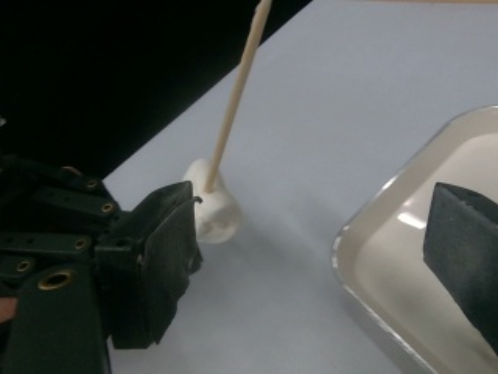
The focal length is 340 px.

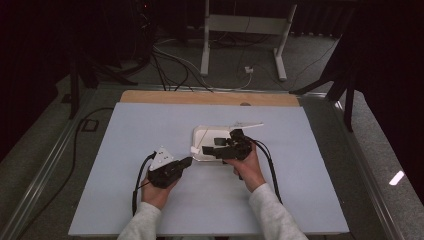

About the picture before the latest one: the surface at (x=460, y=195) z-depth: 8.3 cm
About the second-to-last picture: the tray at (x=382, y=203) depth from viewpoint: 20.4 cm
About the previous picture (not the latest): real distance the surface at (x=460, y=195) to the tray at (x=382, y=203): 12.4 cm
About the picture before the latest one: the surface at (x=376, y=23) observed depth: 36.2 cm
